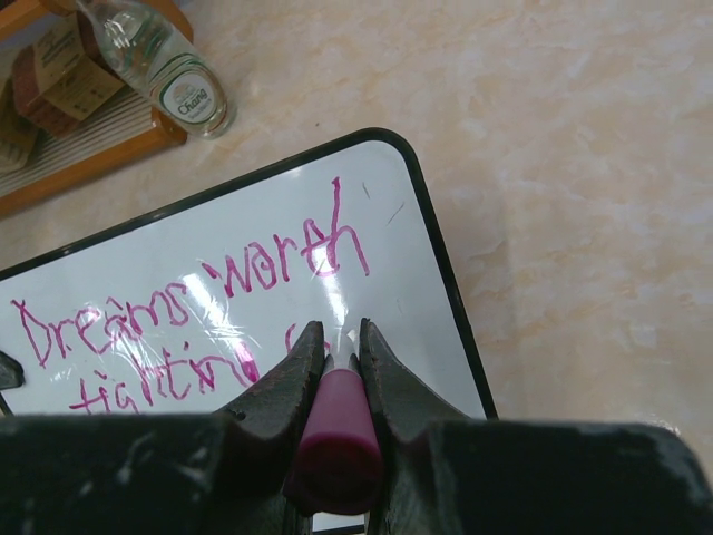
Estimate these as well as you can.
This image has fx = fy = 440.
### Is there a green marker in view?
No

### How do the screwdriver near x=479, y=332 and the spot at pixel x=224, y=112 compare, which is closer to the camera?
Screwdriver not visible

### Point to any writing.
x=279, y=268

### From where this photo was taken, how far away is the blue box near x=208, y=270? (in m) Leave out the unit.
Not in frame

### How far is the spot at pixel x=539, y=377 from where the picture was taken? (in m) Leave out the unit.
0.265

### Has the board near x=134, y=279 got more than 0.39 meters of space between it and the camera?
No

